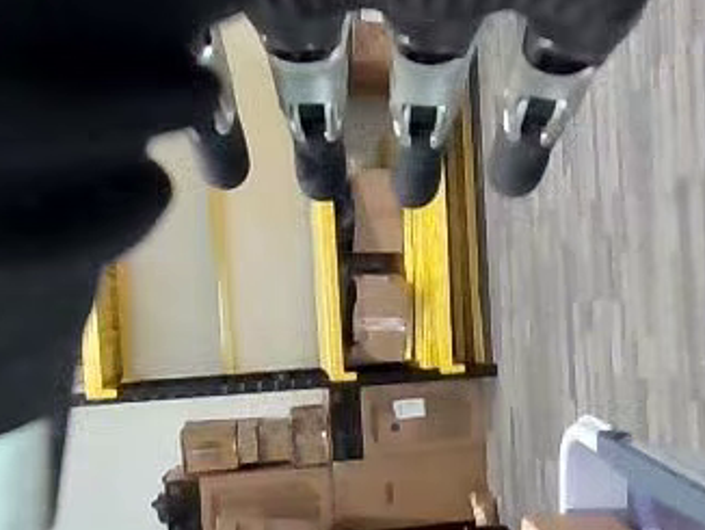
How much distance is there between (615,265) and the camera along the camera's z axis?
158.4 centimetres

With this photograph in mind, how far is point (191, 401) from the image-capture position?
2.490 m

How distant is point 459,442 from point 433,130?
224.6 cm

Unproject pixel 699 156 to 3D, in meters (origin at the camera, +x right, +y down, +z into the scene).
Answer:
(0.634, -0.193, 1.313)

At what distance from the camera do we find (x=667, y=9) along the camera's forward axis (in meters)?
1.412

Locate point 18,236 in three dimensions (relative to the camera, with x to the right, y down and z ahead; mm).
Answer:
(-31, -2, 64)

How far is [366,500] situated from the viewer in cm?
226.1

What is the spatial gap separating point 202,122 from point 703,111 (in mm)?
1408

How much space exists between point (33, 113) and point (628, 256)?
160.1 cm

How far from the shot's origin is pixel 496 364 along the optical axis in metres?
2.299

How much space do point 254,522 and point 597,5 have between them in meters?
2.178

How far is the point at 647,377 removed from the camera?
1461 millimetres

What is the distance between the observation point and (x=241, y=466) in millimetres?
2265

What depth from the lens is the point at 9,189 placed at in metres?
0.061

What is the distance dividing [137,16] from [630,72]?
164.0 centimetres

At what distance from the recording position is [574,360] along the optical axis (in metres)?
1.780

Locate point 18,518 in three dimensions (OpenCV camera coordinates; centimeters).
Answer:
(-4.2, 3.2, 8.3)

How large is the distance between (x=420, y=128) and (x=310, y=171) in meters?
0.034
